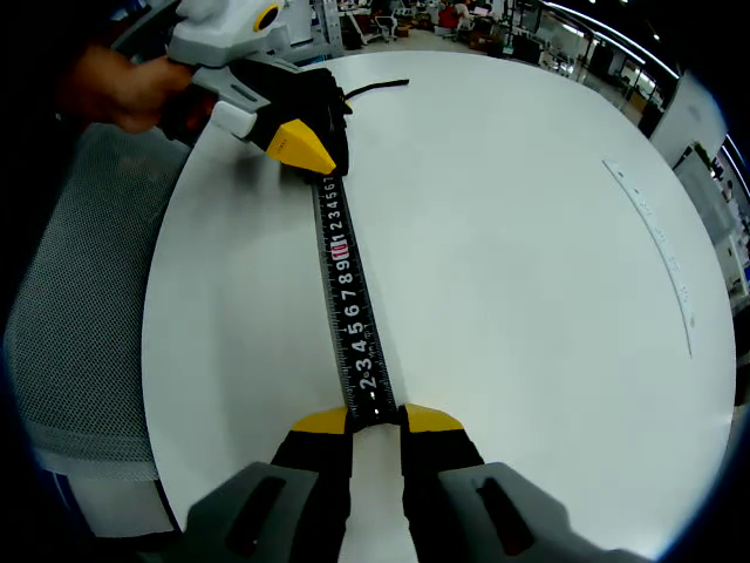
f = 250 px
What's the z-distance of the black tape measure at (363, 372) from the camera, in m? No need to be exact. 0.12 meters
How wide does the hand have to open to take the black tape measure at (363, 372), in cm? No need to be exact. 2 centimeters
